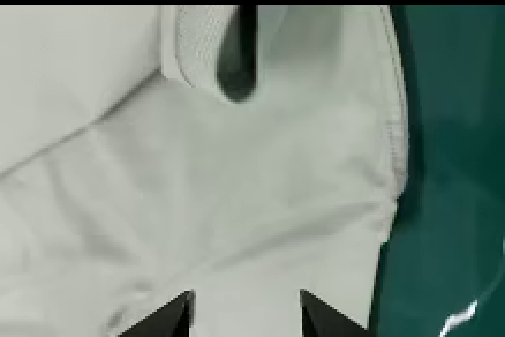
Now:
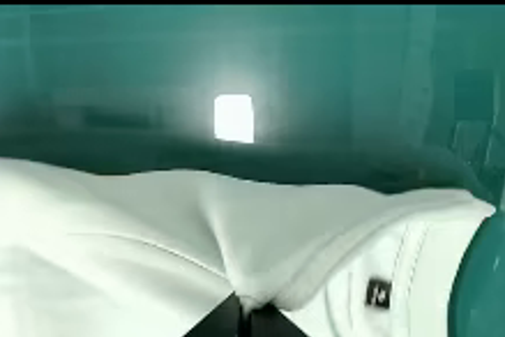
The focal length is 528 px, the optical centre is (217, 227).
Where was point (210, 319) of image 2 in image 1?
on the gripper
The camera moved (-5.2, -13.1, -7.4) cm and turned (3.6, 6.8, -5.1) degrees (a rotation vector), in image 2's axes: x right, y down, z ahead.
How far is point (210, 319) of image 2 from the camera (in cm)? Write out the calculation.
Same point in image 1: it moves with the camera, so can't triangulate
Estimated depth ≈ 14.2 cm
